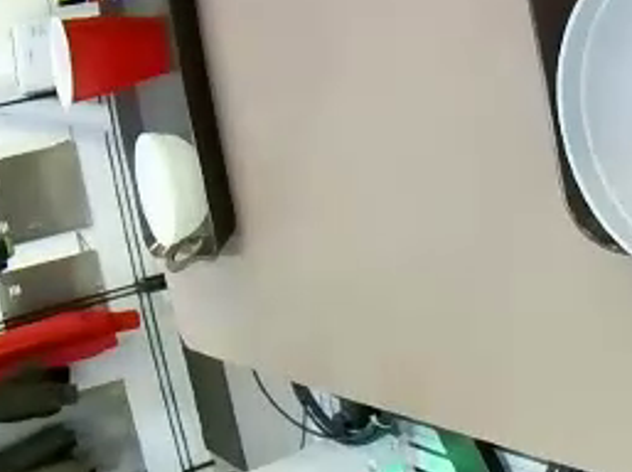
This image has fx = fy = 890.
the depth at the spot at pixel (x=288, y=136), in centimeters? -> 70.5 cm.
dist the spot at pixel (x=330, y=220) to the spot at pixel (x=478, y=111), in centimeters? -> 21.8 cm or so.
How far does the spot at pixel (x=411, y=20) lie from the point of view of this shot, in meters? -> 0.508 m, roughly.
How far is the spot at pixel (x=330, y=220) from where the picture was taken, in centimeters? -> Depth: 66.7 cm.
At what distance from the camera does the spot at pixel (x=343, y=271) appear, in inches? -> That's 26.1 in.
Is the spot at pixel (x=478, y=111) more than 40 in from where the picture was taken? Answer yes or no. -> No.
